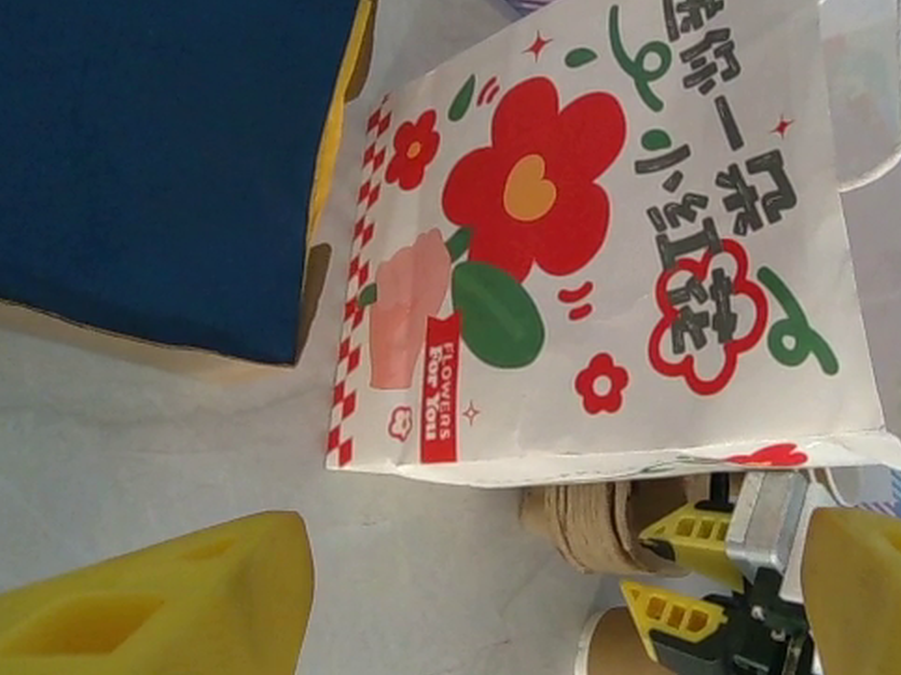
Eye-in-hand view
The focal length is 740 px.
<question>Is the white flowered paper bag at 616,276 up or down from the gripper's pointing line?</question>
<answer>Down</answer>
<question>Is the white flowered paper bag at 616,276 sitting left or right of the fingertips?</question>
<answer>Right</answer>
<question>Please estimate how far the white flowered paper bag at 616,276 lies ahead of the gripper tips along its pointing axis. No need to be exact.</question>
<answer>Approximately 17 cm</answer>
